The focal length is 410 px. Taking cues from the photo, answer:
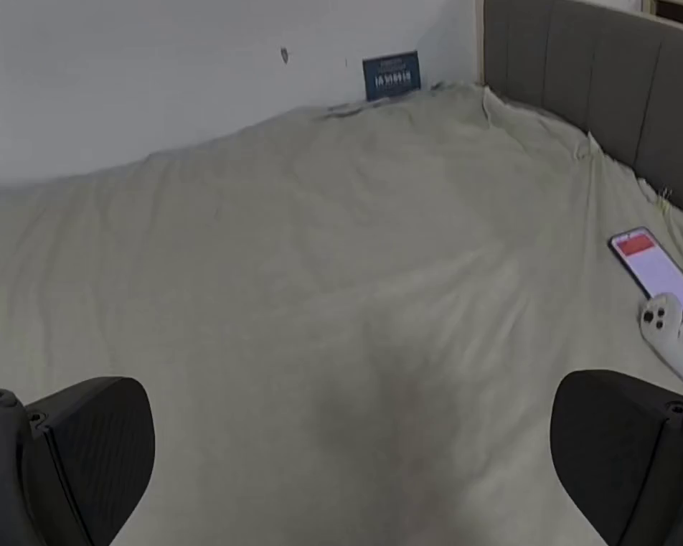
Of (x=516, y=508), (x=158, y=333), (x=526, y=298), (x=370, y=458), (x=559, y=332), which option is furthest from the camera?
(x=158, y=333)

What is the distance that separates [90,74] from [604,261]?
1.281 m

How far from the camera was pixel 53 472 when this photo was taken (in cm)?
6.0

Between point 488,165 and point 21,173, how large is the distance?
1376mm

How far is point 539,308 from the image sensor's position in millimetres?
487

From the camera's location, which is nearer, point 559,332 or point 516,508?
point 516,508

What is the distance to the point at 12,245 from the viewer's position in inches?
30.37

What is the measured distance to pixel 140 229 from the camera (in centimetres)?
75.3

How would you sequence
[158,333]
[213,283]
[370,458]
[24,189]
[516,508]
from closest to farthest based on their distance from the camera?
[516,508], [370,458], [158,333], [213,283], [24,189]

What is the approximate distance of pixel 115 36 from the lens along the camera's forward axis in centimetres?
86.5

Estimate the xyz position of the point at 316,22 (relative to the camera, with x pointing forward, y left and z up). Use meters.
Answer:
(0.963, 0.076, 0.676)

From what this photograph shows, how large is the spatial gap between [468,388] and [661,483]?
0.403 metres

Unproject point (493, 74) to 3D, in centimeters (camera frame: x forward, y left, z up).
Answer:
(98.1, -42.6, 53.7)

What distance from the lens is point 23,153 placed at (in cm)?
100.7

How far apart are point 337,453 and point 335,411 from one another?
0.162ft

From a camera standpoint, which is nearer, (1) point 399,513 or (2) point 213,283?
(1) point 399,513

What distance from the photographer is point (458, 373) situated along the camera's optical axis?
454 millimetres

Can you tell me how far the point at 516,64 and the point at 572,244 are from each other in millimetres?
582

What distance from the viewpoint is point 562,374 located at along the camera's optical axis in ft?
1.380

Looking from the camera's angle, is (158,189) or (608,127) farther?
(158,189)

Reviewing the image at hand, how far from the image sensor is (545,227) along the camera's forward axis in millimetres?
574

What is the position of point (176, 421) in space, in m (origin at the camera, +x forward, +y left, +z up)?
(0.453, 0.195, -0.185)

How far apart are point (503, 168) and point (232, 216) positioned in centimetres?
51.7
